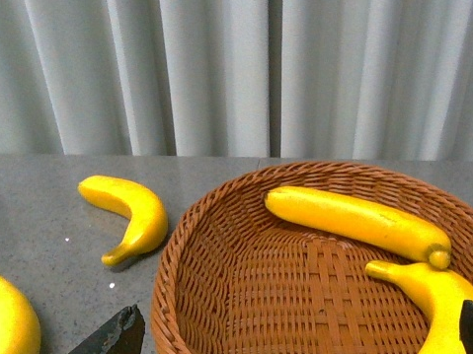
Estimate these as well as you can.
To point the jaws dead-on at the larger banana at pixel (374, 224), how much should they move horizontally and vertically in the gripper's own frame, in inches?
3.9 right and 4.4 down
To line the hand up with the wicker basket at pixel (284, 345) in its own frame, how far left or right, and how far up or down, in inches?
0.4 right and 5.8 down
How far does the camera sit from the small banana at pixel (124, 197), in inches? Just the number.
17.5
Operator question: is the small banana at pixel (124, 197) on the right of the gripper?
no
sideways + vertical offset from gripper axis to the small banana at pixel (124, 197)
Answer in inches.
6.3 left and 5.0 down
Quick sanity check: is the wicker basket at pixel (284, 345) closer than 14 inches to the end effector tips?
yes
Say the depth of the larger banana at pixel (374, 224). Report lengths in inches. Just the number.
14.2
